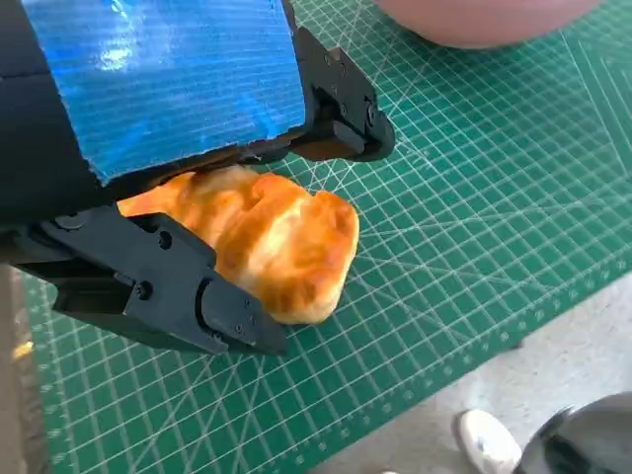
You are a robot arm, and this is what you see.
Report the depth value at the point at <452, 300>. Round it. 17cm.
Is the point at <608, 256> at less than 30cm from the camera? Yes.
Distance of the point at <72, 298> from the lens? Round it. 8cm.
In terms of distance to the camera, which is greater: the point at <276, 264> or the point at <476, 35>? The point at <476, 35>.
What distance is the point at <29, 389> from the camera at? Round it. 16cm.
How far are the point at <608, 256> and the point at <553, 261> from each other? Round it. 3cm.
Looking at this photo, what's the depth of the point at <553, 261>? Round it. 18cm.
